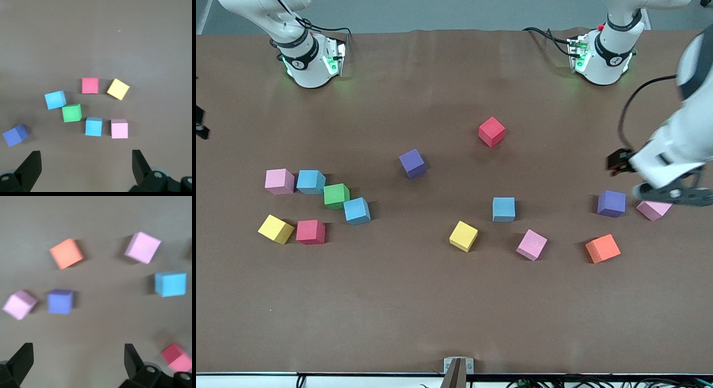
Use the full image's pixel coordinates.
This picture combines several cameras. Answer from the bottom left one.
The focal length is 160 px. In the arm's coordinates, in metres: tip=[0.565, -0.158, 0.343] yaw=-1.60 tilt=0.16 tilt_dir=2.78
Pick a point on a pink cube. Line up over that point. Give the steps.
Pink cube: at (19, 304)
Spot straight below the gripper: (90, 287)
Gap right in the picture ≈ -0.215 m
Gap up in the picture ≈ -0.040 m
Picture right, in the arm's axes = (cos(yaw), sin(yaw)) = (cos(-1.60), sin(-1.60)) = (-0.029, -1.000)
Picture up, in the arm's axes = (-sin(yaw), cos(yaw)) = (1.000, -0.029)
Move = gap right * picture right + gap up * picture up = -0.215 * (-0.029, -1.000) + (-0.040) * (1.000, -0.029) = (-0.034, 0.216) m
Goal = tip + move = (0.565, -0.158) + (-0.034, 0.216) = (0.531, 0.058) m
Distance to move = sqrt((-0.034)^2 + 0.216^2) = 0.219 m
Lined up to begin with (within 0.02 m)? 0.219 >= 0.02, so no
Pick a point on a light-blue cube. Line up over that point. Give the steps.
Light-blue cube: at (170, 283)
Spot straight below the gripper: (90, 287)
Gap right in the picture ≈ 0.222 m
Gap up in the picture ≈ 0.021 m
Picture right, in the arm's axes = (cos(yaw), sin(yaw)) = (cos(-1.60), sin(-1.60)) = (-0.029, -1.000)
Picture up, in the arm's axes = (-sin(yaw), cos(yaw)) = (1.000, -0.029)
Move = gap right * picture right + gap up * picture up = 0.222 * (-0.029, -1.000) + 0.021 * (1.000, -0.029) = (0.015, -0.223) m
Goal = tip + move = (0.565, -0.158) + (0.015, -0.223) = (0.580, -0.381) m
Distance to move = sqrt(0.015^2 + (-0.223)^2) = 0.224 m
Lined up to begin with (within 0.02 m)? 0.224 >= 0.02, so no
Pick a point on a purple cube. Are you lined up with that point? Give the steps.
Purple cube: at (59, 302)
Spot straight below the gripper: (90, 287)
Gap right in the picture ≈ -0.091 m
Gap up in the picture ≈ -0.032 m
Picture right, in the arm's axes = (cos(yaw), sin(yaw)) = (cos(-1.60), sin(-1.60)) = (-0.029, -1.000)
Picture up, in the arm's axes = (-sin(yaw), cos(yaw)) = (1.000, -0.029)
Move = gap right * picture right + gap up * picture up = -0.091 * (-0.029, -1.000) + (-0.032) * (1.000, -0.029) = (-0.029, 0.092) m
Goal = tip + move = (0.565, -0.158) + (-0.029, 0.092) = (0.536, -0.066) m
Distance to move = sqrt((-0.029)^2 + 0.092^2) = 0.096 m
Lined up (within 0.02 m)? 0.096 >= 0.02, so no
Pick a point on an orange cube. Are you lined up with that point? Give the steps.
Orange cube: at (65, 253)
Spot straight below the gripper: (90, 287)
Gap right in the picture ≈ -0.063 m
Gap up in the picture ≈ 0.106 m
Picture right, in the arm's axes = (cos(yaw), sin(yaw)) = (cos(-1.60), sin(-1.60)) = (-0.029, -1.000)
Picture up, in the arm's axes = (-sin(yaw), cos(yaw)) = (1.000, -0.029)
Move = gap right * picture right + gap up * picture up = -0.063 * (-0.029, -1.000) + 0.106 * (1.000, -0.029) = (0.108, 0.060) m
Goal = tip + move = (0.565, -0.158) + (0.108, 0.060) = (0.673, -0.098) m
Distance to move = sqrt(0.108^2 + 0.060^2) = 0.124 m
Lined up (within 0.02 m)? 0.124 >= 0.02, so no
